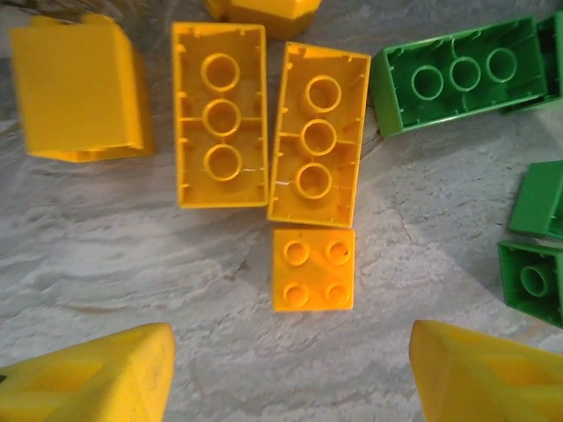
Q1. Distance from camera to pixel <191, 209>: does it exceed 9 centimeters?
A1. yes

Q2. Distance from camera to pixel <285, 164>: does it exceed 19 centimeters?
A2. no

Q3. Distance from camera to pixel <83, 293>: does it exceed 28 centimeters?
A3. no

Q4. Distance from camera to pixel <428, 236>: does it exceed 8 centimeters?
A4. yes

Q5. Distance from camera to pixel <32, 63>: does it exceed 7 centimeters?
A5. yes

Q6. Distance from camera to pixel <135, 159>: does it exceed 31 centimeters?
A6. no

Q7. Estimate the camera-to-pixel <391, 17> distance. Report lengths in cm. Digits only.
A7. 14.9

